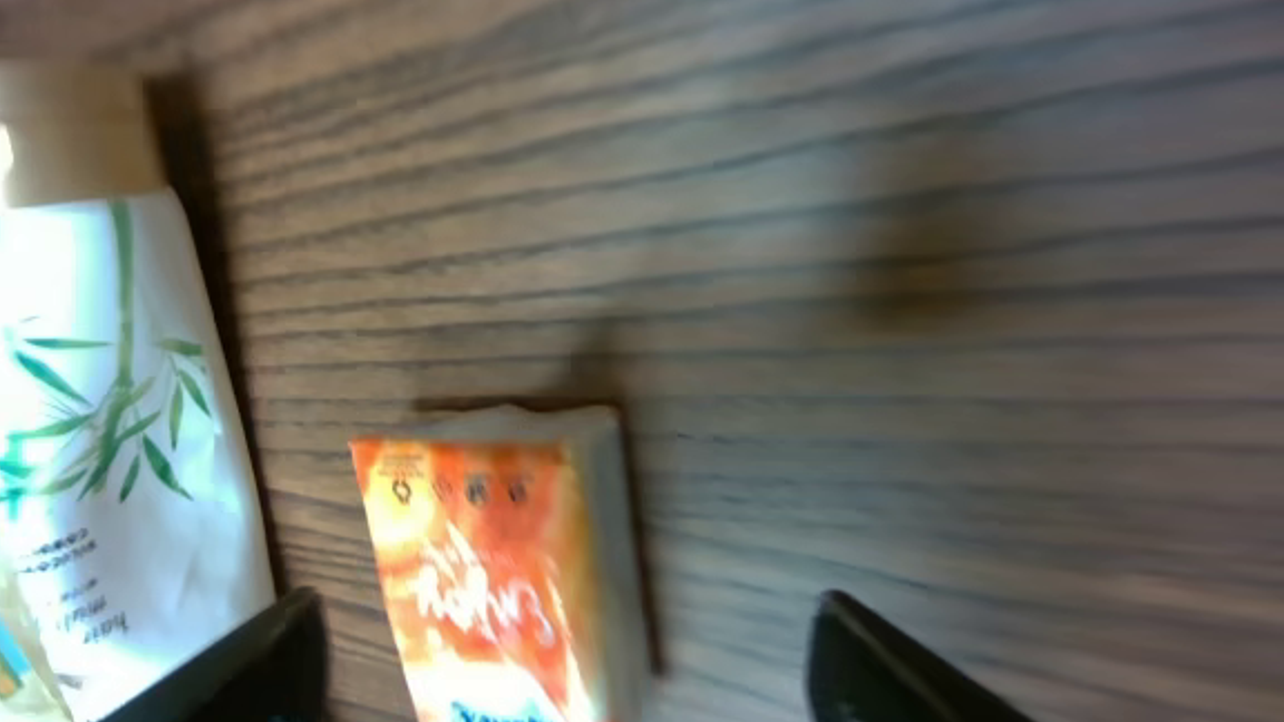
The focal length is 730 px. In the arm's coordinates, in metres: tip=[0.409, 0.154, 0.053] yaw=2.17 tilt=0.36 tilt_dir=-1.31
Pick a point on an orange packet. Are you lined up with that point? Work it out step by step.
Orange packet: at (493, 489)
Where the gripper would land: (663, 451)
Error right in the image ≈ -0.025 m
Error up in the image ≈ 0.001 m
Image right, in the arm's axes = (cos(yaw), sin(yaw)) = (cos(2.17), sin(2.17)) = (-0.564, 0.826)
Image up, in the arm's axes = (-sin(yaw), cos(yaw)) = (-0.826, -0.564)
Move = error right * image right + error up * image up = -0.025 * (-0.564, 0.826) + 0.001 * (-0.826, -0.564) = (0.013, -0.021) m
New position = tip + move = (0.409, 0.154) + (0.013, -0.021) = (0.422, 0.133) m
Length of the move = sqrt(0.013^2 + (-0.021)^2) = 0.025 m
Lined up (within 0.02 m)? 0.025 >= 0.02, so no
